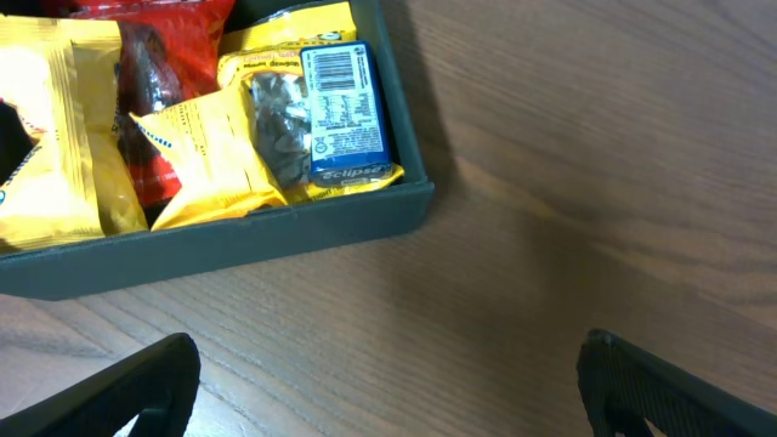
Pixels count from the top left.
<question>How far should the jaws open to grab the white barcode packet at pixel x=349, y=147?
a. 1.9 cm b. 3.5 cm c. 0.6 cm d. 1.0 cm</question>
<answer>b</answer>
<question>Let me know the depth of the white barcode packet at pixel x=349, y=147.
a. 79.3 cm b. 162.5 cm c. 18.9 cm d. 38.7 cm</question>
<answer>c</answer>
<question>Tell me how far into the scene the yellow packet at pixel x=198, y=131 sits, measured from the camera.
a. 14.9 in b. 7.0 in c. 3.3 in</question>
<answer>b</answer>
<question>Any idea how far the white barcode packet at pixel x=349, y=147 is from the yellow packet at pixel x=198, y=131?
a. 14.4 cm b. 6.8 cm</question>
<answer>b</answer>
